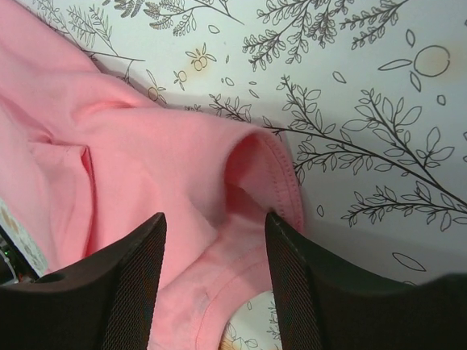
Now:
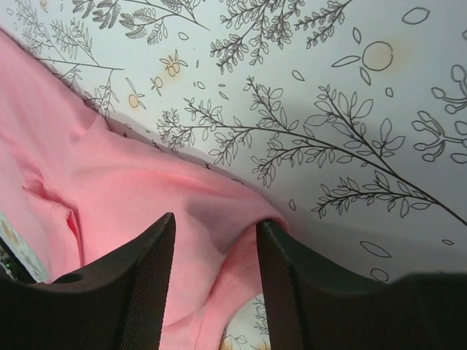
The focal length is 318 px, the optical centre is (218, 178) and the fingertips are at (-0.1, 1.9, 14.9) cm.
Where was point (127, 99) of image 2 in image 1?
[146, 92]
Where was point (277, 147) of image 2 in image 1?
[308, 150]
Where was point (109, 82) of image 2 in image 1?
[127, 73]
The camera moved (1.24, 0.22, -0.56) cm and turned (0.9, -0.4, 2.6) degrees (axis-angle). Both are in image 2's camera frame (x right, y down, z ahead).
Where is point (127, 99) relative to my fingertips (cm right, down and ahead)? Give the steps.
Match in image 1: (146, 92)
Lens distortion: small
Corrected for the turn = (146, 92) rotated by (-0.9, 0.4, -2.6) degrees = (145, 101)
Disparity in x = 145 - 127 = 18 px
Pixels from centre = 145 - 218 = -73 px
Depth = (focal length * move right - pixels from centre * move ahead) / disparity = (318 * 1.24 - (-73) * (-0.56)) / 18 = (394.32 - 40.88) / 18 = 353.44 / 18 = 19.6 cm
Right of the camera = (x - centre x) * depth / focal length = (127 - 218) * 19.6 / 318 = -5.6 cm
Down from the camera = (y - centre y) * depth / focal length = (99 - 178) * 19.6 / 318 = -4.9 cm
Offset = (right, down, depth) - fingertips = (-5.6, -4.9, 19.6) - (-0.1, 1.9, 14.9) = (-5.5, -6.8, 4.7) cm
Between the fingers? no
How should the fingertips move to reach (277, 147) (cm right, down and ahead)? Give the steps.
Match in image 1: (308, 150)
Lens distortion: small
Corrected for the turn = (308, 150) rotated by (-0.9, 0.4, -2.6) degrees = (309, 151)
Disparity in x = 309 - 277 = 32 px
Pixels from centre = 309 - 218 = 91 px
Depth = (focal length * move right - pixels from centre * move ahead) / disparity = (318 * 1.24 - 91 * (-0.56)) / 32 = (394.32 - (-50.96)) / 32 = 445.28 / 32 = 13.9 cm
Right of the camera = (x - centre x) * depth / focal length = (277 - 218) * 13.9 / 318 = 2.6 cm
Down from the camera = (y - centre y) * depth / focal length = (147 - 178) * 13.9 / 318 = -1.4 cm
Offset = (right, down, depth) - fingertips = (2.6, -1.4, 13.9) - (-0.1, 1.9, 14.9) = (2.7, -3.3, -1.0) cm
Between the fingers? no
